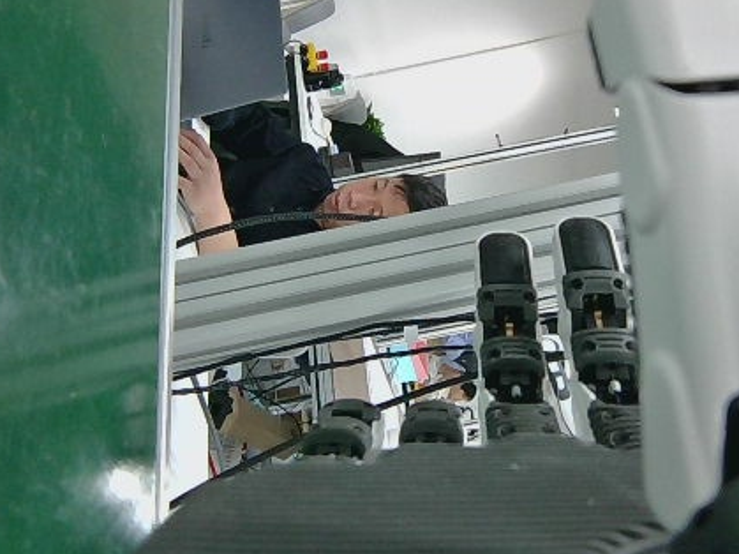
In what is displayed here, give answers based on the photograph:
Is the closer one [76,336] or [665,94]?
[665,94]

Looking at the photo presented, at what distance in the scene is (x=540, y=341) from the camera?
0.738 ft

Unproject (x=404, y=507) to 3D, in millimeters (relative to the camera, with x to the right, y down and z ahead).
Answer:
(4, 24, 89)

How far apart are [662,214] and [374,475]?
46 millimetres

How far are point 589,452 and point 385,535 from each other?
0.097 feet

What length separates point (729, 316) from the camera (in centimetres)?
6.6

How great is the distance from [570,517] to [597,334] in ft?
0.44

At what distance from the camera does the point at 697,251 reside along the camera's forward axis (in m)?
0.07

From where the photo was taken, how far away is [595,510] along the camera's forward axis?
3.35 inches

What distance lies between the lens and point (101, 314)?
0.26 m

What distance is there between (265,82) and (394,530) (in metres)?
1.10

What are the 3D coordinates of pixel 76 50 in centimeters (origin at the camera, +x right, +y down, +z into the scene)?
(-9.4, -7.3, 26.6)

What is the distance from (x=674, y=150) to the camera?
0.07m

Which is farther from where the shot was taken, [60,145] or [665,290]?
[60,145]

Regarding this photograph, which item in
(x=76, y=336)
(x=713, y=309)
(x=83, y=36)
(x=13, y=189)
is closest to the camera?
(x=713, y=309)

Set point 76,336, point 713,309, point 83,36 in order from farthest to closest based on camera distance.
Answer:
point 83,36 → point 76,336 → point 713,309

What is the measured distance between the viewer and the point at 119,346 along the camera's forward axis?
0.26 m

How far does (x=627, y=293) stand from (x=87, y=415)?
15.1 centimetres

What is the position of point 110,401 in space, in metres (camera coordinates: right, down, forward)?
(-0.076, 0.036, 0.252)

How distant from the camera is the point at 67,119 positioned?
0.25 meters

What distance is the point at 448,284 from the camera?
1.596ft

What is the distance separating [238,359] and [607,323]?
0.33 metres

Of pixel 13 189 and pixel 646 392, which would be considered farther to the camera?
pixel 13 189
